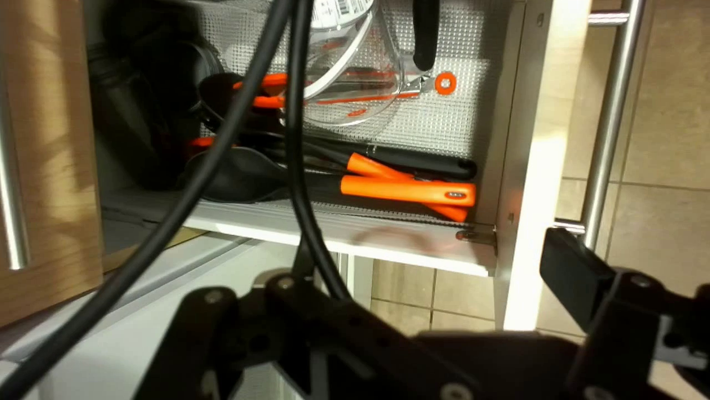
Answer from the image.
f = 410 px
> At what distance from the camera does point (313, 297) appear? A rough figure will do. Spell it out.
one hundred eight millimetres
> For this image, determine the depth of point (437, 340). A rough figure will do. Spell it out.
ninety-five millimetres
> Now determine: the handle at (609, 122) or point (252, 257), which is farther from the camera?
point (252, 257)
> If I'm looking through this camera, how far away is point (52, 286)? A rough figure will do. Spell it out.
two hundred ninety-four millimetres
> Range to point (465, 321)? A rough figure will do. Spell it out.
one thousand thirty-two millimetres
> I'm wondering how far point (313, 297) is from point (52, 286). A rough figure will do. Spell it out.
two hundred eighty-one millimetres
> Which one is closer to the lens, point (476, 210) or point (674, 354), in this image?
point (674, 354)
